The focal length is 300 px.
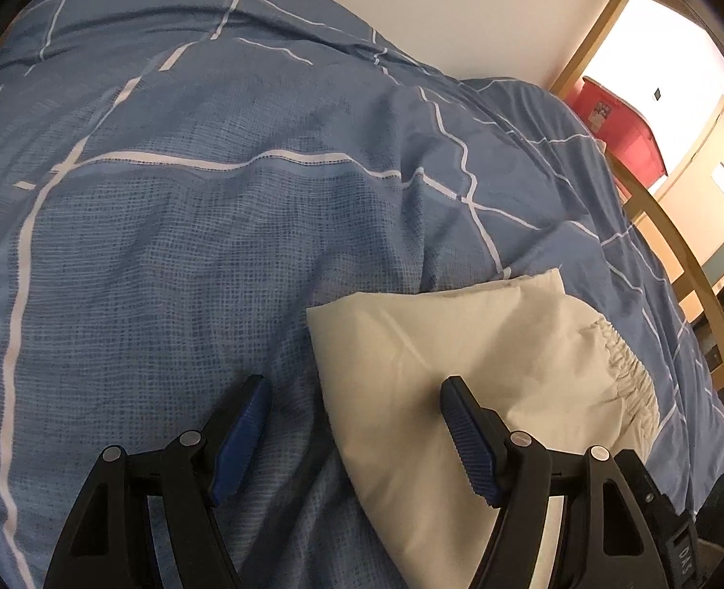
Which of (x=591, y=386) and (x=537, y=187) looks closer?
(x=591, y=386)

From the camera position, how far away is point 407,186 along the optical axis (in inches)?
7.33

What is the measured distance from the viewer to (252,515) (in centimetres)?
7.3

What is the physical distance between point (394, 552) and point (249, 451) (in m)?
0.06

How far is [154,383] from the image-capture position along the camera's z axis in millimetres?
82

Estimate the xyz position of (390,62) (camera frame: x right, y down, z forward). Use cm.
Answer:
(6.8, -52.4, 51.3)

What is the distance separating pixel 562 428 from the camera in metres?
0.12

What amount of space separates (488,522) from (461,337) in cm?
7.9

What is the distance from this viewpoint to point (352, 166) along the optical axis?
0.17 metres

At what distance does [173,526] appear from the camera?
0.04 m

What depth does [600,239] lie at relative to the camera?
1.297 feet

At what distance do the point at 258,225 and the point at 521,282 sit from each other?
14.3 centimetres

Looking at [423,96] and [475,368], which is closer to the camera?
[475,368]

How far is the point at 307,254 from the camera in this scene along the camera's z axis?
13.2 centimetres

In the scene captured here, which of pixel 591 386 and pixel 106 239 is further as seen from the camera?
pixel 591 386

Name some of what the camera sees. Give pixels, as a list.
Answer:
- red box [618, 121]

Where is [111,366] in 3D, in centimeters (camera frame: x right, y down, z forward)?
(-9.1, 2.5, 7.7)

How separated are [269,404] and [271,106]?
0.19m
